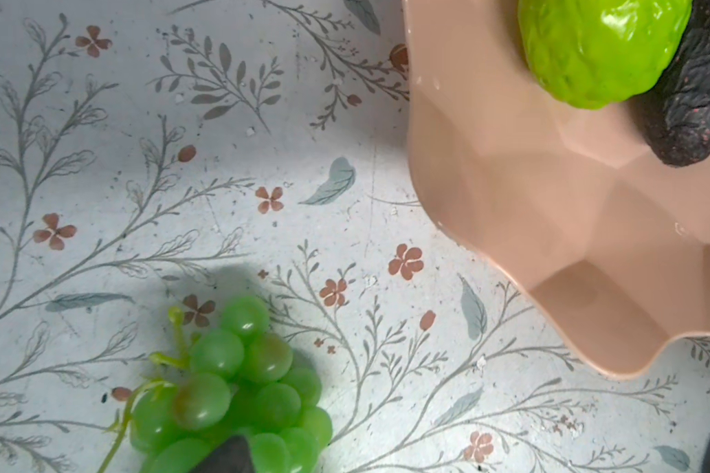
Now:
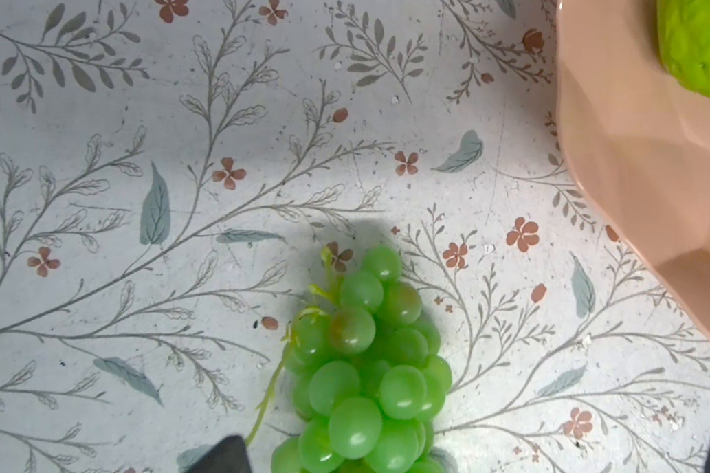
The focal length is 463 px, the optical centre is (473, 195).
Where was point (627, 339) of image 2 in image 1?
[522, 354]
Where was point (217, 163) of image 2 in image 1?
[38, 222]
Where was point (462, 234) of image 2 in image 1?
[340, 269]
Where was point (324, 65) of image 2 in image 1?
[162, 99]
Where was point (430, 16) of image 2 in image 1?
[284, 37]
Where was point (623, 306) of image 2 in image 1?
[516, 322]
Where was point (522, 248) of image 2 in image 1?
[406, 276]
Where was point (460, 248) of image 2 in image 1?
[339, 284]
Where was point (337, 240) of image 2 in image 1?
[195, 293]
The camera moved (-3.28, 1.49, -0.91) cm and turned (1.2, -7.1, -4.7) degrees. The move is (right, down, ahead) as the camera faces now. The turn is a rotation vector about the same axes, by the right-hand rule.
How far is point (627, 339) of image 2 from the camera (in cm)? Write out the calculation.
Match in image 1: (522, 354)
Lens distortion: small, but non-square pixels can throw off triangulation
Depth by eye ≈ 24.4 cm
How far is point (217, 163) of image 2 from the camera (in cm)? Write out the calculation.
Match in image 1: (38, 222)
Lens distortion: small
Without the rotation = (38, 222) rotated by (-1.2, 7.1, 4.7) degrees = (134, 199)
Shift in x = 134 − 217 = -83 px
Pixels from centre = 134 − 473 = -339 px
Depth = (focal length × move right − pixels from centre × move ahead) ÷ shift = (463 × (-3.28) − (-339) × (-0.91)) ÷ (-83) = (-1518.64 − 308.49) ÷ (-83) = -1827.13 ÷ (-83) = 22.0 cm
